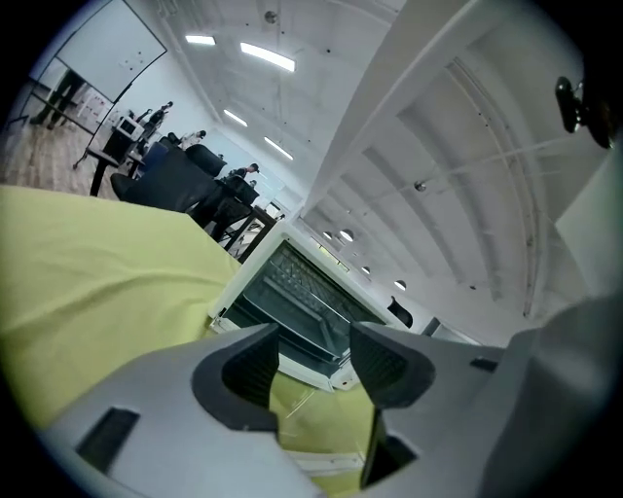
1. What depth does the camera see the spot at <393, 162> at (metres)? Number only.
2.61
2. Which of these two is further from the camera: the spot at <447, 220>, the spot at <339, 140>?
spot at <447, 220>
3. Measure the straight-line distance from the spot at <219, 236> to the spot at <315, 256>. Answer in metres. Number only.
1.58
4. distance from camera to the spot at <218, 166> (metres)? Number only.
0.89
5. What is the depth value of the spot at <219, 236> (metres)? Number only.
1.46
6. In this picture, how far from the camera is the spot at <391, 197> (metres)? Number only.
3.46
